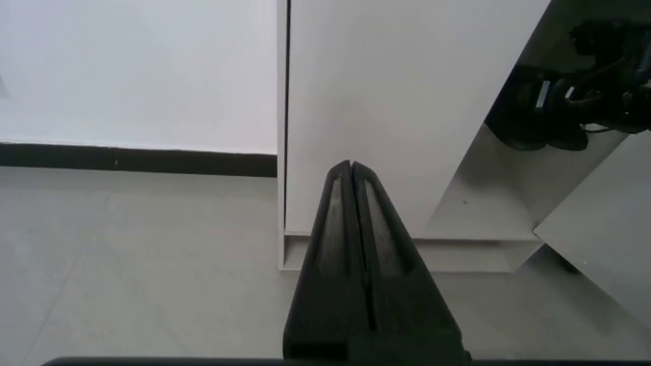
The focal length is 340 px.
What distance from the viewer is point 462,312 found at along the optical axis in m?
0.625

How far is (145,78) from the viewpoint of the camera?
1.923 feet

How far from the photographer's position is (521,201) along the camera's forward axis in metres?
0.627

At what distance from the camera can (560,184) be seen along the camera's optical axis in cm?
54.7

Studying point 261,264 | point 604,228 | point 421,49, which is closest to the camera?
point 421,49

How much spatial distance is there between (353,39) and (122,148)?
577 mm

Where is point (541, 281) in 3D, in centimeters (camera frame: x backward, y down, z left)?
(-68.2, 20.5, -44.7)

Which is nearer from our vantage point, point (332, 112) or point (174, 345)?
point (332, 112)

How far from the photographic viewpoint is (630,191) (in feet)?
1.448

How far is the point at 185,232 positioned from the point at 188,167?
148 mm

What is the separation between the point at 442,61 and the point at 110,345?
0.617 metres

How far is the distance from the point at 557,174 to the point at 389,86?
1.279ft

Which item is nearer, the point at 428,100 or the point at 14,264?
the point at 428,100

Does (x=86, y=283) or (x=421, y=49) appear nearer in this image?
(x=421, y=49)

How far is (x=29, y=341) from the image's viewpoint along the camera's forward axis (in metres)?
0.503

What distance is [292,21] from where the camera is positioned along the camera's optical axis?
29.8 cm

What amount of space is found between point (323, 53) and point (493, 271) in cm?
58.7

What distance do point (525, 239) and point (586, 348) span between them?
24.1 cm

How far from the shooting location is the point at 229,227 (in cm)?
66.1

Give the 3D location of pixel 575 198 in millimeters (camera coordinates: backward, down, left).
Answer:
(-518, 25, -393)

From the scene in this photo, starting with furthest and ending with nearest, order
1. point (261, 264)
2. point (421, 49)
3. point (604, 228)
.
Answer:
point (261, 264)
point (604, 228)
point (421, 49)

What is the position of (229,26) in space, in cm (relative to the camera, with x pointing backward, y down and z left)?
(-53.4, -25.4, 15.6)

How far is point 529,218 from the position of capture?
0.608 metres
